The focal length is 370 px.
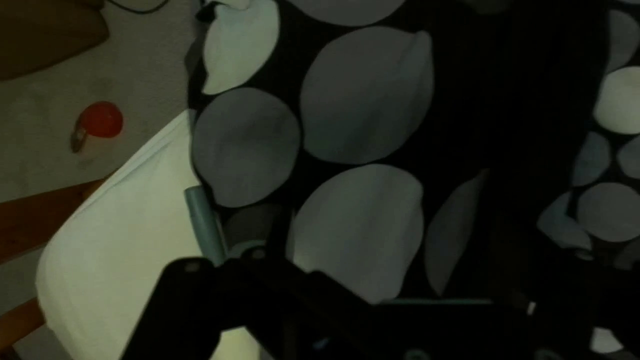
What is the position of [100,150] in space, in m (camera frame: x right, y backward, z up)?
(-0.737, -1.224, 0.104)

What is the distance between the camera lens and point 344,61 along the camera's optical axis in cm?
29.5

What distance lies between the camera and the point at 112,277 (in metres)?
0.423

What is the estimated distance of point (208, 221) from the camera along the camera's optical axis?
348mm

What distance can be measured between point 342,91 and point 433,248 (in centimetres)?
14.5

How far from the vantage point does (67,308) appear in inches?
17.39

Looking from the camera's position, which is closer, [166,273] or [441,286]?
[166,273]

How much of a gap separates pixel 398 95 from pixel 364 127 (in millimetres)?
36

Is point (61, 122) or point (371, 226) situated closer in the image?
point (371, 226)

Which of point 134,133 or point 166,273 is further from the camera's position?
point 134,133

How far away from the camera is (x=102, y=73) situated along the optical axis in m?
1.171

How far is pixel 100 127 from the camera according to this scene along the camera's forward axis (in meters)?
1.158

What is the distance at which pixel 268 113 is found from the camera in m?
0.306

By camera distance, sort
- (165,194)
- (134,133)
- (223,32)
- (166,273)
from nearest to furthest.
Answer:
1. (166,273)
2. (223,32)
3. (165,194)
4. (134,133)

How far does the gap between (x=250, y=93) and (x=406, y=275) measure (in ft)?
0.638

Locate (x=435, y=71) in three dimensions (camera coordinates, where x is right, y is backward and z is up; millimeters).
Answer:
(87, -283, 85)

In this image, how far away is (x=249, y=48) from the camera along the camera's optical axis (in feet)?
1.005

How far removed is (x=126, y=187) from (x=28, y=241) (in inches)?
8.68

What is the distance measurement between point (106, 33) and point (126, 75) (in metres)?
0.132

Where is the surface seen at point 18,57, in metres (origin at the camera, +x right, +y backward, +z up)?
(-0.860, -1.043, 0.353)

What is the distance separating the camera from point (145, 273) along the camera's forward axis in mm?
414

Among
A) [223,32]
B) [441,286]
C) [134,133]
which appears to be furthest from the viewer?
[134,133]

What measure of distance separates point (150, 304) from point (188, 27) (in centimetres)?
117.5
